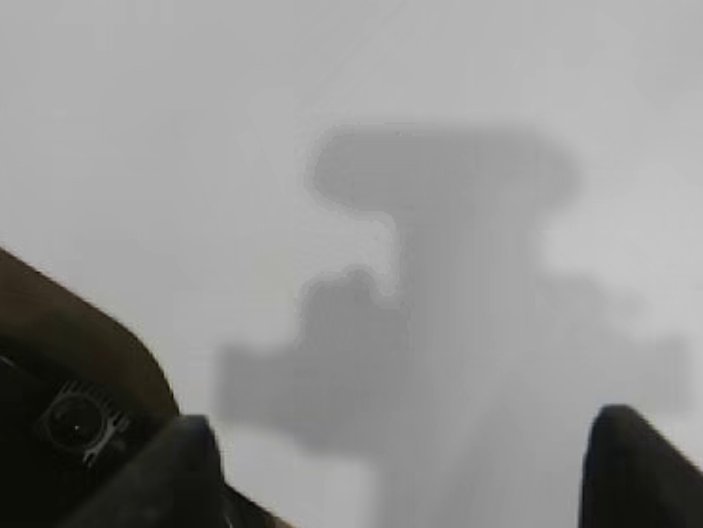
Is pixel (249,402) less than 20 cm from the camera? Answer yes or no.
No.
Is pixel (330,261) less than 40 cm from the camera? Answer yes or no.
Yes.
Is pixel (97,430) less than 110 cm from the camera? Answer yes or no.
Yes.
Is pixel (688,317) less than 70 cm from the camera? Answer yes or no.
Yes.
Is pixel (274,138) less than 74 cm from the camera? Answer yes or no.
Yes.
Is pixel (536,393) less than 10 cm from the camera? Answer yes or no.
No.
